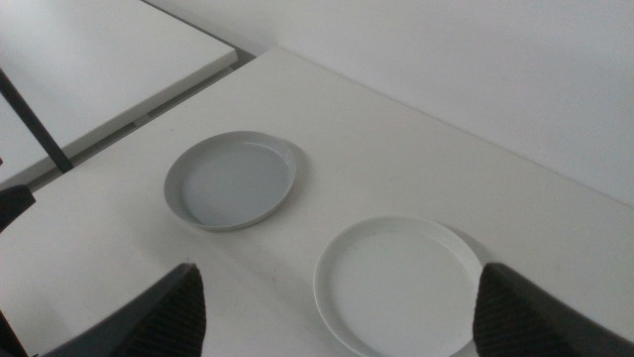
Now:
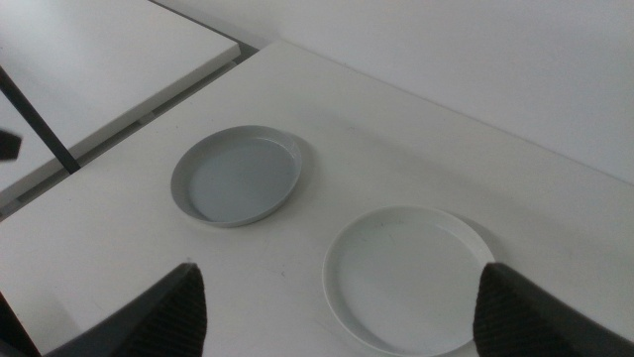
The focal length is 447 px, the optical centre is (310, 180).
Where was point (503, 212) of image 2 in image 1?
[493, 224]
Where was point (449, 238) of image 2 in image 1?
[439, 248]
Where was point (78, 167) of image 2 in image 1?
[71, 166]
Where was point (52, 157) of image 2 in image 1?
[44, 155]
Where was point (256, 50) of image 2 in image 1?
[253, 56]
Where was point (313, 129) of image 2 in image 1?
[308, 136]
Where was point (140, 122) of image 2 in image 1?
[134, 124]
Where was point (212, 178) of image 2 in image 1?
[206, 181]
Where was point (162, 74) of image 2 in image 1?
[159, 77]
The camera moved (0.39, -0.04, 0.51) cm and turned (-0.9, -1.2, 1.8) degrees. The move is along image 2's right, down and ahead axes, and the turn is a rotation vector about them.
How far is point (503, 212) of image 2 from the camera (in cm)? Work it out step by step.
Same point in image 1: (493, 224)
Lens distortion: small
Corrected for the turn = (493, 224) rotated by (0.9, 1.2, -1.8) degrees = (505, 211)
Parallax in x = 505 - 503 = 2 px, too small to triangulate
Estimated depth: about 54.2 cm
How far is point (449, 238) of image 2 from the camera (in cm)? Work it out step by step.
Same point in image 1: (439, 248)
Lens distortion: small
Corrected for the turn = (439, 248) rotated by (0.9, 1.2, -1.8) degrees = (451, 237)
Parallax in x = 451 - 449 = 2 px, too small to triangulate
Estimated depth: about 52.3 cm
